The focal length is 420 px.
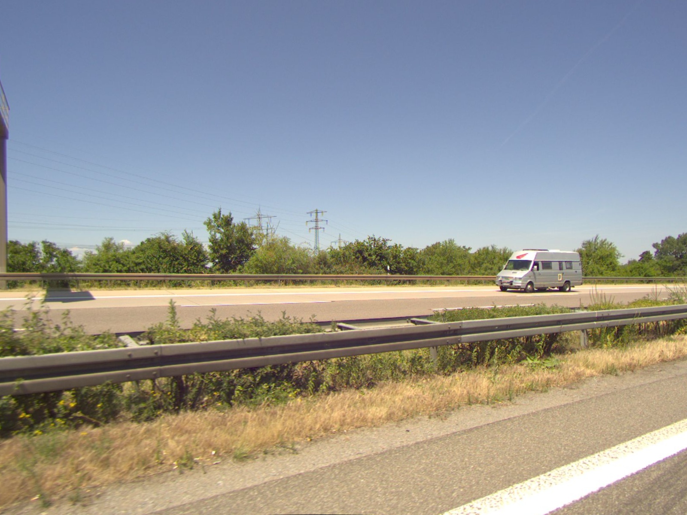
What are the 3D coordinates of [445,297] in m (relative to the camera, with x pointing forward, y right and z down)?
(18.72, 4.45, 1.69)

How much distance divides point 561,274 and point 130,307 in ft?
85.8

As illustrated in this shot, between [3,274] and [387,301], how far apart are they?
639 inches

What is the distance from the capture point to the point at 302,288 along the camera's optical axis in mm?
21499

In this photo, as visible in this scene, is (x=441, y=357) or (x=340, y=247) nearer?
(x=441, y=357)

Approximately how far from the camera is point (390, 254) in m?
32.9

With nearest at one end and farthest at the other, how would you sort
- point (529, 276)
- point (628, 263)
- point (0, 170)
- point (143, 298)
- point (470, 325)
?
point (470, 325)
point (143, 298)
point (0, 170)
point (529, 276)
point (628, 263)

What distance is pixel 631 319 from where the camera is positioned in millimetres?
8731

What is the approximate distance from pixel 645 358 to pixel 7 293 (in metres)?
18.7

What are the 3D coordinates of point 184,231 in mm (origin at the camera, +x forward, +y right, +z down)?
(25040, -9613, -1477)

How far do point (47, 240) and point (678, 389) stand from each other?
26401 mm

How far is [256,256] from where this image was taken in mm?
26534

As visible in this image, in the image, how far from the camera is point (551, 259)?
27894 mm

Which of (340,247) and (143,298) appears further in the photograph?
(340,247)

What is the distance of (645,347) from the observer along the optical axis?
25.3 ft

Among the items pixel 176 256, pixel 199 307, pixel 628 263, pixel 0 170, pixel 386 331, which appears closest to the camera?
pixel 386 331

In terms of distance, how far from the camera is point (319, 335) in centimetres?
466

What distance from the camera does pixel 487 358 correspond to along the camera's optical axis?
6.42 m

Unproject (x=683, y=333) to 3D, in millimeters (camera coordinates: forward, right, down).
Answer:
(9428, 7246, 1561)

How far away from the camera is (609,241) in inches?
2114

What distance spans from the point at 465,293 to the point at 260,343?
18633 mm

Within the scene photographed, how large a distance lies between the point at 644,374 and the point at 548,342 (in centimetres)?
148

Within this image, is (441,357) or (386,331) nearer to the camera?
(386,331)
